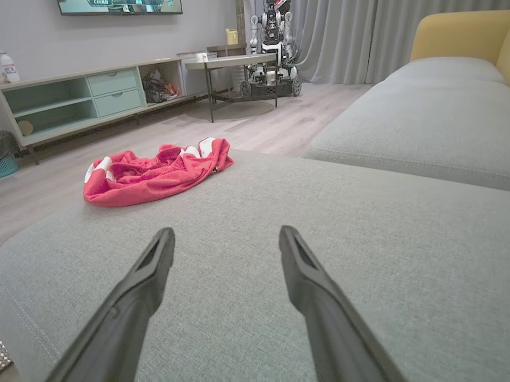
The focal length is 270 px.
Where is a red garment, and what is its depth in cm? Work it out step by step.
Location: (180, 168)
Endpoints: (84, 187), (229, 158)
Apparent span = sqrt((229 - 84)^2 + (187 - 158)^2) = 148 px
True span ≈ 24.3 cm
Distance from the camera = focal length * true span / apparent span = 270 * 24.3 / 148 = 44.3 cm
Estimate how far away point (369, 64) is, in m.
3.278
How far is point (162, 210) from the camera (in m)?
0.374
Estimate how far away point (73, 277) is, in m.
0.297
